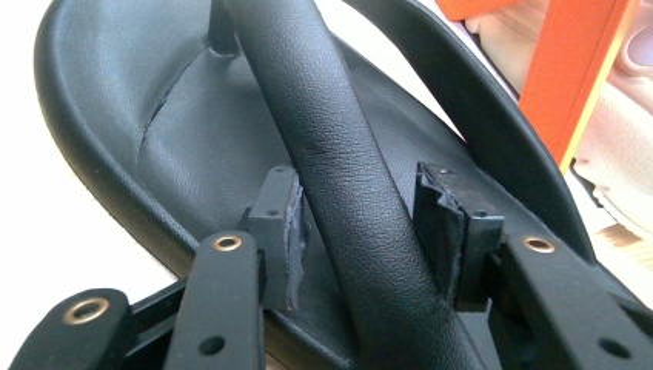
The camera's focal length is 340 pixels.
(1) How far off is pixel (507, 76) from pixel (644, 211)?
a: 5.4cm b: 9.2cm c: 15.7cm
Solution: b
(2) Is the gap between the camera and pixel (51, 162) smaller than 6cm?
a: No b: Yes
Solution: a
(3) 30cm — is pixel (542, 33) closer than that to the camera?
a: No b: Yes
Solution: b
